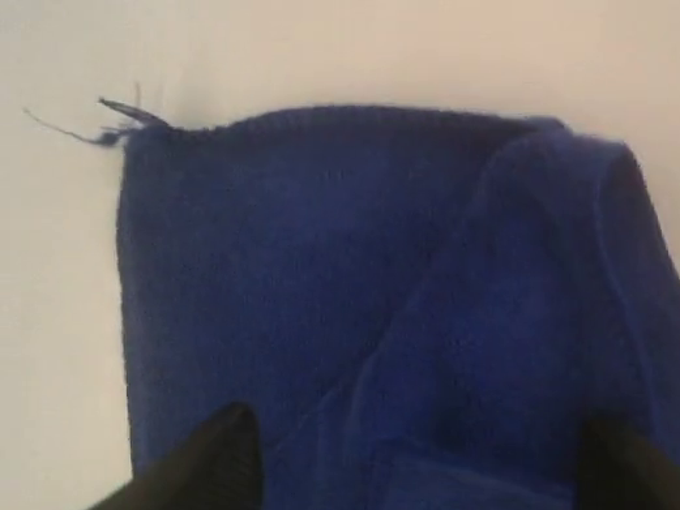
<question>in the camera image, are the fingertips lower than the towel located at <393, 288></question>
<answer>yes</answer>
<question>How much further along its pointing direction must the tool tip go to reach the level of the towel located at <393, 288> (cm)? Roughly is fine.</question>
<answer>8</answer>
